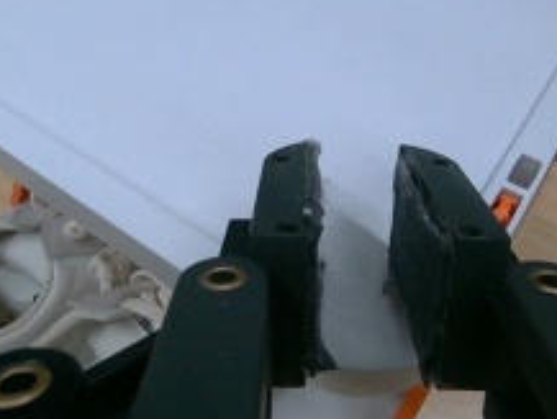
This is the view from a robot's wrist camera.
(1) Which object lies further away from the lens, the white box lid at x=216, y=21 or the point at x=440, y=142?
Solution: the white box lid at x=216, y=21
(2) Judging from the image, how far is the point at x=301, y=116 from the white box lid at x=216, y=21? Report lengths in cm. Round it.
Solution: about 5 centimeters
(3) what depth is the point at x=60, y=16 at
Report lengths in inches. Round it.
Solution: about 6 inches
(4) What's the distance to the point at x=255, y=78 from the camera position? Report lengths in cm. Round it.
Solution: about 14 centimeters
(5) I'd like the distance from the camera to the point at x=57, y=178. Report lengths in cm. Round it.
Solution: about 12 centimeters
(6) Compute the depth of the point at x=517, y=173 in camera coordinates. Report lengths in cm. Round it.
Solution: about 12 centimeters
